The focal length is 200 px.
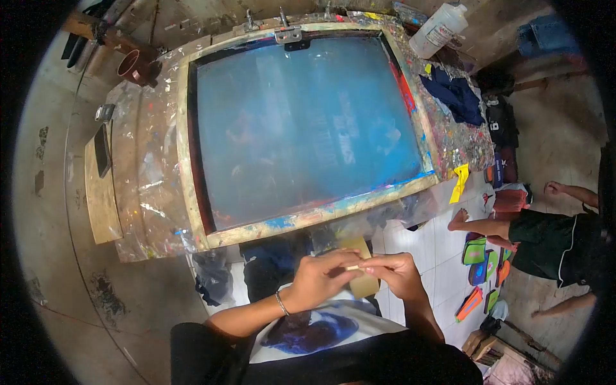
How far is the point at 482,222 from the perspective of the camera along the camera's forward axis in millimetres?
1282

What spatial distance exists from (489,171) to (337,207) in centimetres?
163.4

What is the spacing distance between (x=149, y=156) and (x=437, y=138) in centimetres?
72.9

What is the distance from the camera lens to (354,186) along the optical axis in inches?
15.63

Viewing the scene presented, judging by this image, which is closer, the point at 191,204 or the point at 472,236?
the point at 191,204

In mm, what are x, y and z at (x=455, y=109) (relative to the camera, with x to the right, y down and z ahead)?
(423, -248, 440)

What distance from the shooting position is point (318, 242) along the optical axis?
15.95 inches

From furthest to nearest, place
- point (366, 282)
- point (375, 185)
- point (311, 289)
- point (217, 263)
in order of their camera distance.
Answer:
point (217, 263) → point (375, 185) → point (366, 282) → point (311, 289)

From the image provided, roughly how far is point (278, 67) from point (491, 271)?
8.059 ft

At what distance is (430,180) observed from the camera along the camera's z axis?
38.4cm

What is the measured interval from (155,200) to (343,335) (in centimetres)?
47.0

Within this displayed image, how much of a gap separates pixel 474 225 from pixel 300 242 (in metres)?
1.615

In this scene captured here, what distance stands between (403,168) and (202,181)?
433 mm

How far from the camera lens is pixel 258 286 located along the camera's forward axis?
431 millimetres

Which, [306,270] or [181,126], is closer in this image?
[306,270]

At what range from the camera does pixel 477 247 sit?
1.251 m

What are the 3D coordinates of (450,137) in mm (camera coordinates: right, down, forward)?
(377, -152, 434)

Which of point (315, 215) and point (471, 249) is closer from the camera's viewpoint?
point (315, 215)

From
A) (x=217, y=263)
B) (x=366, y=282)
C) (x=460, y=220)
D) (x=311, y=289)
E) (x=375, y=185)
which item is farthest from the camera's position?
(x=460, y=220)

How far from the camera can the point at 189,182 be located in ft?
1.062

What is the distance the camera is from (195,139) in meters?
0.356

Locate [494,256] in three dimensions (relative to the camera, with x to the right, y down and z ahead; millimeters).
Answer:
(1843, 666, 1291)

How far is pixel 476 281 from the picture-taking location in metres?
1.261
